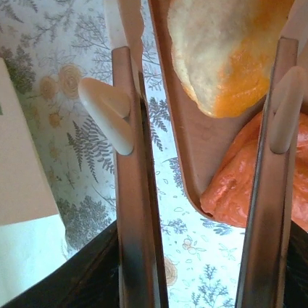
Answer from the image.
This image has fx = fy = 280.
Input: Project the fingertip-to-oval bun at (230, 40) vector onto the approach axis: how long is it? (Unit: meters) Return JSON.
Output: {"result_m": 0.107}
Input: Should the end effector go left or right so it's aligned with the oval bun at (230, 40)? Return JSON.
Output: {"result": "right"}
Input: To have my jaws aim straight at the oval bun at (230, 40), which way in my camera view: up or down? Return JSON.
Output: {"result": "up"}
